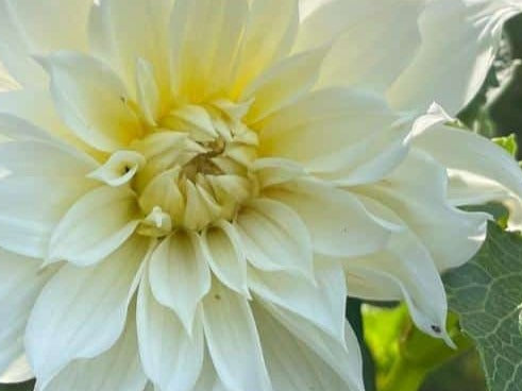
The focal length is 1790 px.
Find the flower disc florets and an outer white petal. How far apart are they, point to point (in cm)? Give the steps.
Flower disc florets: at (195, 168), depth ≈ 53.3 cm
Outer white petal: at (318, 385), depth ≈ 49.4 cm
Gap in the image plane ≈ 6.8 cm
Depth gap = 53.3 - 49.4 = 3.9 cm
Total distance = √(gap in the image plane² + depth gap²) = √(6.8² + 3.9²) = 7.8 cm
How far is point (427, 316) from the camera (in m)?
0.487
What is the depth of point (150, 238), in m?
0.530
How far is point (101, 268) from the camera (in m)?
0.513
